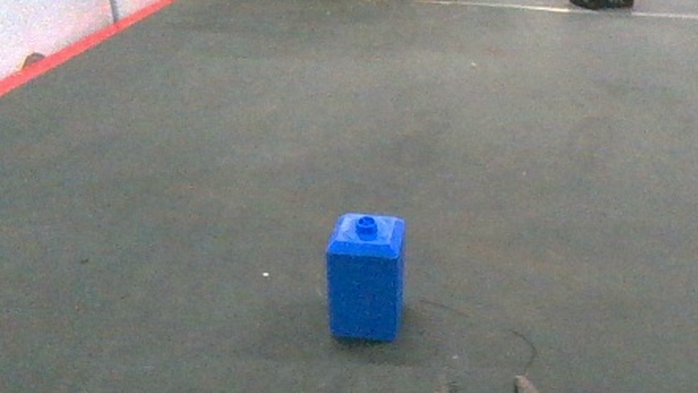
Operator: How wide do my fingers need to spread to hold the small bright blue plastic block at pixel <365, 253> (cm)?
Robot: 4.8 centimeters
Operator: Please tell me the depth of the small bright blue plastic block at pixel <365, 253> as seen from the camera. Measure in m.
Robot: 0.391 meters
